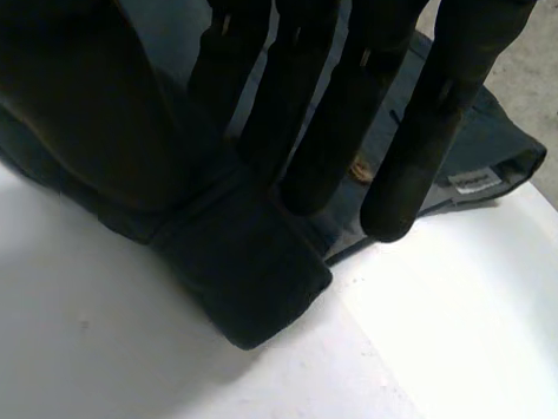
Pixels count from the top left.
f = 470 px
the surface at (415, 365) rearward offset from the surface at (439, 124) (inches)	2.5
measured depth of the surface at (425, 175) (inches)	5.1
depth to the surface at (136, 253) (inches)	5.4
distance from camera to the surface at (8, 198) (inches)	4.8
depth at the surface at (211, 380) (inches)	5.0
